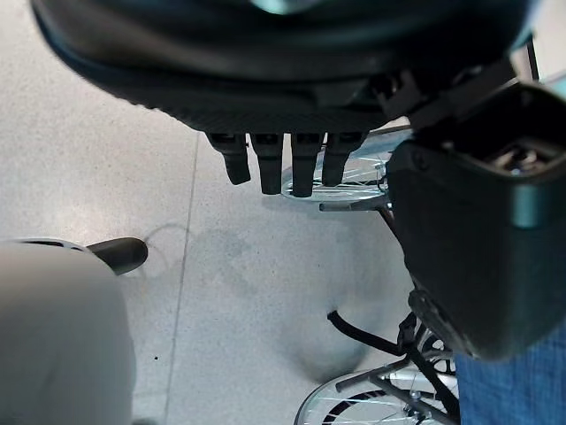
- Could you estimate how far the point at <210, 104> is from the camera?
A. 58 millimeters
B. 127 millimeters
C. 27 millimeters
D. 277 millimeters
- A.
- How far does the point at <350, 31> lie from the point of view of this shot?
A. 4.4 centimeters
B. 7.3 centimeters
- A.
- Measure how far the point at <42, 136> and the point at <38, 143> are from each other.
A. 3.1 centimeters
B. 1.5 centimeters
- B.
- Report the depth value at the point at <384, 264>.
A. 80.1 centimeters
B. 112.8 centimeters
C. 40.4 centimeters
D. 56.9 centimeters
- A.
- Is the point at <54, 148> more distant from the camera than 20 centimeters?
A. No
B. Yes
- B.
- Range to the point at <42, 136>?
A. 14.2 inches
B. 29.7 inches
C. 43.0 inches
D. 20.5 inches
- D.
